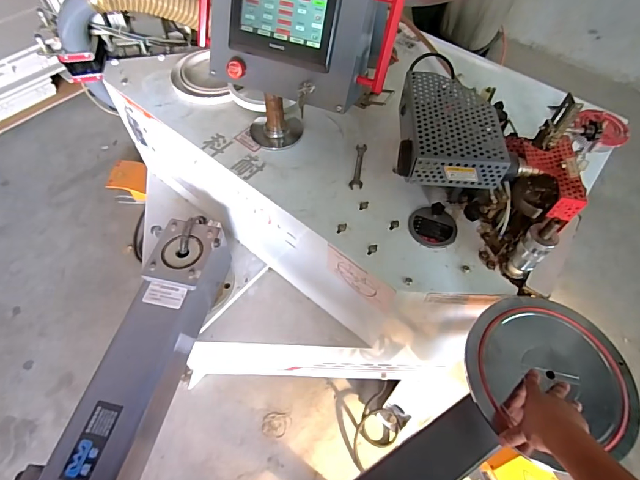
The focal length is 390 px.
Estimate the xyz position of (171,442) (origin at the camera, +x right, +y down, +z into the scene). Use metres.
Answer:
(-0.528, 0.719, 1.438)

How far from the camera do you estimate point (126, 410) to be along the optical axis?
87.4 centimetres

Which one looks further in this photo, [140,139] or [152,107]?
[140,139]

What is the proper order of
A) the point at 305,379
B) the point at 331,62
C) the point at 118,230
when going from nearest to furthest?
the point at 331,62, the point at 305,379, the point at 118,230

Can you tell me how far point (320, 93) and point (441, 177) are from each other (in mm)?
273

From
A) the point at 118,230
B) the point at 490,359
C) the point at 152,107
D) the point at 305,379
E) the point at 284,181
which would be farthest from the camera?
the point at 118,230

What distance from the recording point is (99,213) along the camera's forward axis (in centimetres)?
195.6

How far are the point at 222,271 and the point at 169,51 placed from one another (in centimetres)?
72.0

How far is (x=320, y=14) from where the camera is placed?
0.603 metres

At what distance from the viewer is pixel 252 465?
140.4cm

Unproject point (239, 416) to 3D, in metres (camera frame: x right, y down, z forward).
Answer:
(-0.293, 0.647, 1.478)

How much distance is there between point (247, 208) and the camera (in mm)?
1059

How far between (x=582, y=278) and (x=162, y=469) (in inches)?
76.76

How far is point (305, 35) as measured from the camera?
626mm

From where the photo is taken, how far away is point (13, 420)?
147.7 cm

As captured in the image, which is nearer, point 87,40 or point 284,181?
point 284,181

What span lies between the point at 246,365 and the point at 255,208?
2.554 feet

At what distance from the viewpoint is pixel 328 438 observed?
1451 mm

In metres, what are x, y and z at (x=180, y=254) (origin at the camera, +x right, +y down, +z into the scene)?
(-0.370, 0.037, 1.044)

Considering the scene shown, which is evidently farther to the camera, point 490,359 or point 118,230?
point 118,230

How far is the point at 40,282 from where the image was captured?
1.760 metres

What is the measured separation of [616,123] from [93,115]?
7.749ft

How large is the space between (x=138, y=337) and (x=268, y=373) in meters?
0.696
